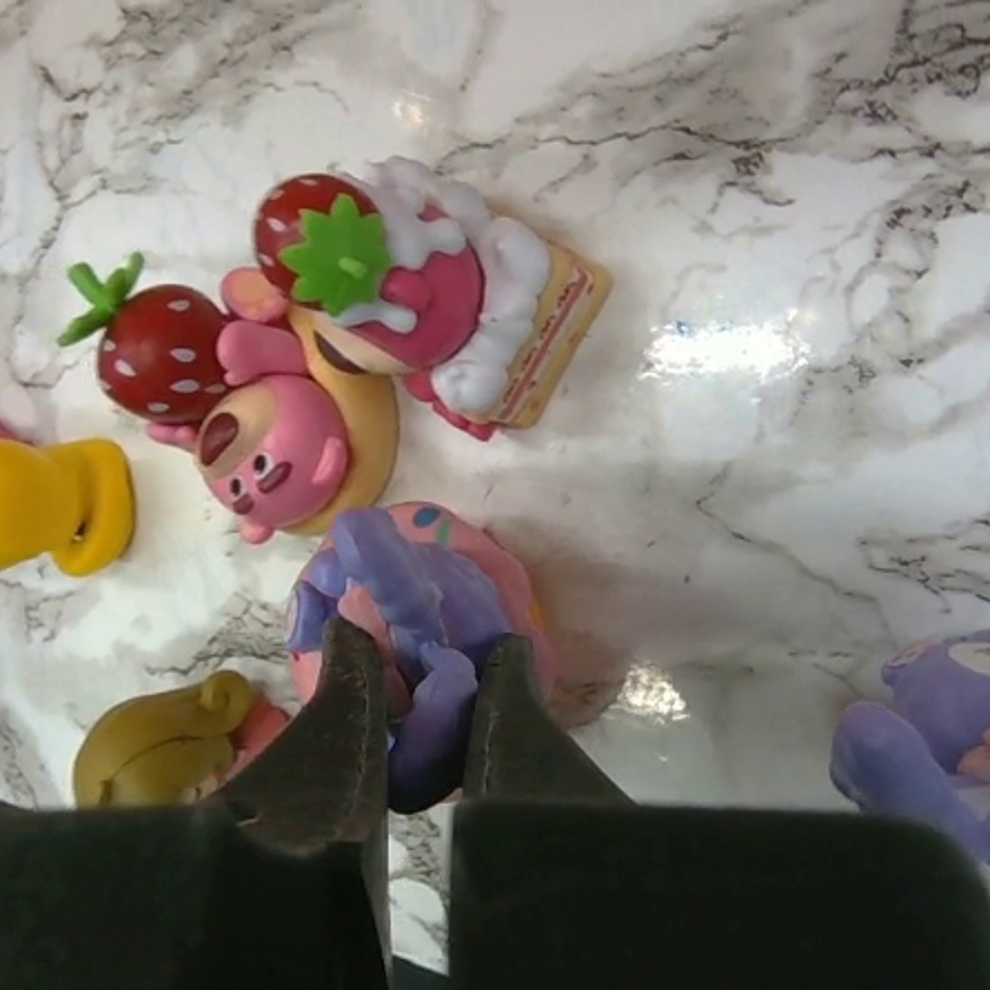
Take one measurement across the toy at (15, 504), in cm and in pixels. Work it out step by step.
True size ≈ 3.3 cm
Endpoints: (15, 440), (15, 562)
Apparent size = 562 - 440 = 122 px
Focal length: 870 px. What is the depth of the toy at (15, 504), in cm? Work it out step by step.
Depth = focal length * true size / apparent size = 870 * 3.3 / 122 = 23.5 cm
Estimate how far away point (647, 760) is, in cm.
18.6
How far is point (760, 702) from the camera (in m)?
0.17
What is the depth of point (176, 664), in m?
0.26
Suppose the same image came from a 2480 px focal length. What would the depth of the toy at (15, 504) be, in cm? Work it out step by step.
Depth = focal length * true size / apparent size = 2480 * 3.3 / 122 = 67.1 cm
